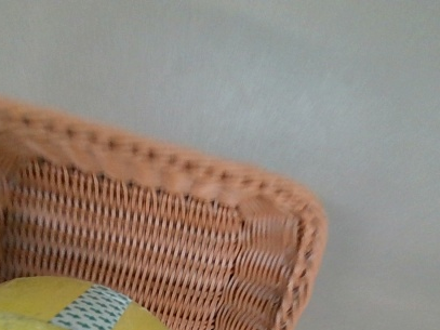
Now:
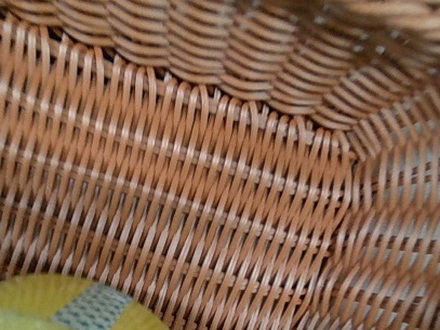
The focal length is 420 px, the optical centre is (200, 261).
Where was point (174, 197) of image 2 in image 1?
[149, 246]
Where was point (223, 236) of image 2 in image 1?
[180, 267]
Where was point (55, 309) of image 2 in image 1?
moved
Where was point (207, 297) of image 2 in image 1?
[173, 302]
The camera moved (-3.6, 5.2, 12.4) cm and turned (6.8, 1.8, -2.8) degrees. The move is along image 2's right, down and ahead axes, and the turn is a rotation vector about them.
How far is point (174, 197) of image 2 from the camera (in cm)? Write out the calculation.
In image 1: (149, 246)
Lens distortion: small
With the camera's turn undone = (149, 246) rotated by (-6.8, -1.8, 2.8) degrees = (135, 293)
Disparity in y = 293 - 197 = 96 px
Pixels from centre = 293 - 261 = 32 px
Depth = (focal length * move down - pixels from centre * move ahead) / disparity = (420 * 5.2 - 32 * 12.4) / 96 = (2184 - 396.8) / 96 = 1787.2 / 96 = 18.6 cm
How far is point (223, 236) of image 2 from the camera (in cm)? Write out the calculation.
In image 1: (180, 267)
Lens distortion: small
With the camera's turn undone = (180, 267) rotated by (-6.8, -1.8, 2.8) degrees = (165, 316)
Disparity in y = 316 - 236 = 80 px
Pixels from centre = 316 - 261 = 55 px
Depth = (focal length * move down - pixels from centre * move ahead) / disparity = (420 * 5.2 - 55 * 12.4) / 80 = (2184 - 682) / 80 = 1502 / 80 = 18.8 cm
